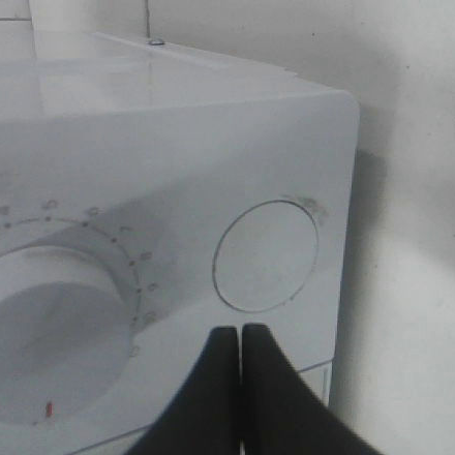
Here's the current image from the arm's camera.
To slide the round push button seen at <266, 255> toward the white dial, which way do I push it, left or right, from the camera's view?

Left

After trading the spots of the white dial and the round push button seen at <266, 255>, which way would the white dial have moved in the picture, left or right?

Right

